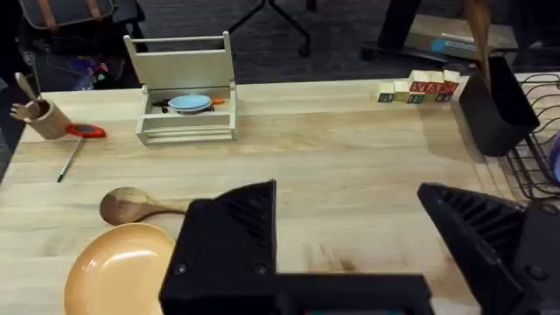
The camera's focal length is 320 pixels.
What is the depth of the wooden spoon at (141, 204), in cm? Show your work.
True size ≈ 5.4 cm
Endpoints: (139, 190), (144, 219)
Size in the image = √((144 - 139)² + (219 - 190)²) = 29 px
Depth = focal length · true size / size in the image = 320 · 5.4 / 29 = 59.6 cm
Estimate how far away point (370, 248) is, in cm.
52.6
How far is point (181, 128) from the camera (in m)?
0.636
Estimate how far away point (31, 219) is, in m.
0.557
